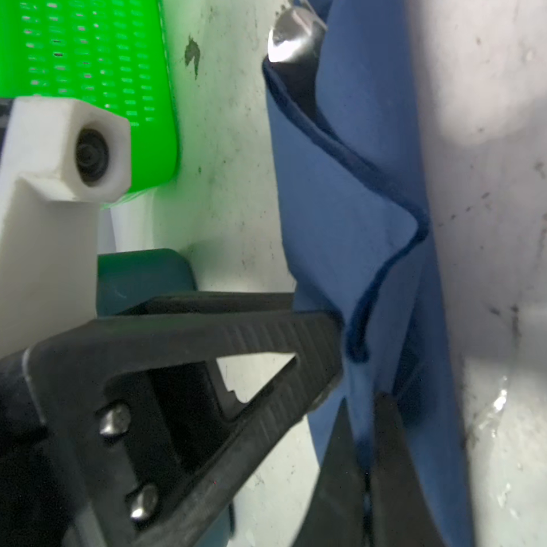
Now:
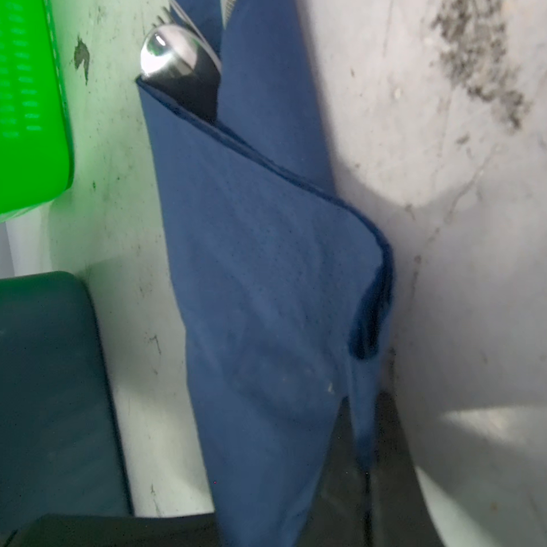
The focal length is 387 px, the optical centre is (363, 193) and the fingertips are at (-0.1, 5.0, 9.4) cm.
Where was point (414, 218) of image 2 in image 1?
[544, 176]
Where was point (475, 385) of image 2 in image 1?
out of view
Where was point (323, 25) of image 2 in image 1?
out of view
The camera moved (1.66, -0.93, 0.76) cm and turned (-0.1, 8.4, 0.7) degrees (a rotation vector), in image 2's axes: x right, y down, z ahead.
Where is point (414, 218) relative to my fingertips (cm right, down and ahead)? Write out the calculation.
Same point in image 1: (544, 176)
Lens distortion: small
With the camera's turn undone = (544, 176) rotated by (0.1, -8.4, -0.7) degrees = (479, 175)
Disparity in x = 479 - 414 = 65 px
Pixels from centre = 479 - 363 = 116 px
Depth = (focal length * move right - pixels from centre * move ahead) / disparity = (387 * 1.66 - 116 * 0.76) / 65 = (642.42 - 88.16) / 65 = 554.26 / 65 = 8.5 cm
Right of the camera = (x - centre x) * depth / focal length = (414 - 363) * 8.5 / 387 = 1.1 cm
Down from the camera = (y - centre y) * depth / focal length = (218 - 193) * 8.5 / 387 = 0.5 cm
Offset = (right, down, depth) - fingertips = (1.1, 0.5, 8.5) - (-0.1, 5.0, 9.4) = (1.2, -4.5, -0.9) cm
If I closed now, would that point be between the fingertips? no
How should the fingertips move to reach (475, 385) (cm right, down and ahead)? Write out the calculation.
Same point in image 1: out of view, so can't triangulate
Depth by eye ≈ 8.0 cm
Right of the camera ≈ 2.3 cm
Down from the camera ≈ 3.7 cm
Offset = (right, down, depth) - fingertips = (2.3, 3.7, 8.0) - (-0.1, 5.0, 9.4) = (2.4, -1.3, -1.4) cm
If I closed now, would that point be between the fingertips? no
